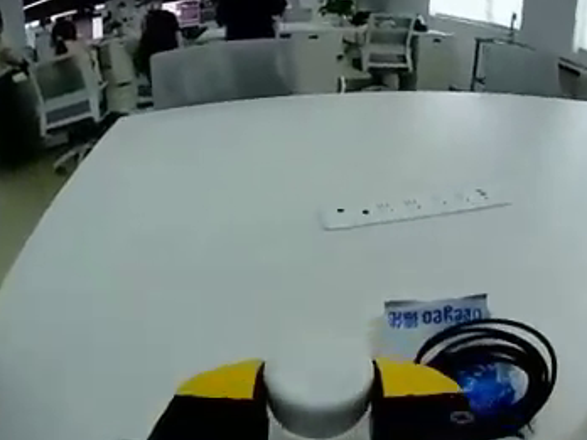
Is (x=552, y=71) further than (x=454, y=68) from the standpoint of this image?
No

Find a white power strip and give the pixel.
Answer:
(415, 208)

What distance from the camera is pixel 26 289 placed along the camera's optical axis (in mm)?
354

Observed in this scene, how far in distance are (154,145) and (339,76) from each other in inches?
108.13

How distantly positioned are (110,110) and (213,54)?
1984 mm

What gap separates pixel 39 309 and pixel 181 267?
7.38 inches

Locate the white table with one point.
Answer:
[275,194]

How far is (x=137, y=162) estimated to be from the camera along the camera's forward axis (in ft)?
2.069

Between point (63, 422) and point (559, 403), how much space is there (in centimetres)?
42.5

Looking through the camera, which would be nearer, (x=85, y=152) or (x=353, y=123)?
(x=353, y=123)

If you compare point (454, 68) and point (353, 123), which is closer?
point (353, 123)

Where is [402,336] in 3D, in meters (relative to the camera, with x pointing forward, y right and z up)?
(0.290, 0.094, -0.103)

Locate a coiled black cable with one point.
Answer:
(491, 354)

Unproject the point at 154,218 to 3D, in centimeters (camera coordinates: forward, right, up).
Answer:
(47.3, -19.5, 0.1)

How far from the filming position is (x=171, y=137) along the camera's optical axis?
72.5 centimetres

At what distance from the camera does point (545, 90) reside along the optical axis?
1.226m

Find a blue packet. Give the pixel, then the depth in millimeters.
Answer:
[439,317], 293 millimeters

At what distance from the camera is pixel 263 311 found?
1.102 ft

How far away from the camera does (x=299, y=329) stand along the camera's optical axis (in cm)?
31.6

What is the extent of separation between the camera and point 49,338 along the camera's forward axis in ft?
0.976

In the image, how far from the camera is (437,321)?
292mm
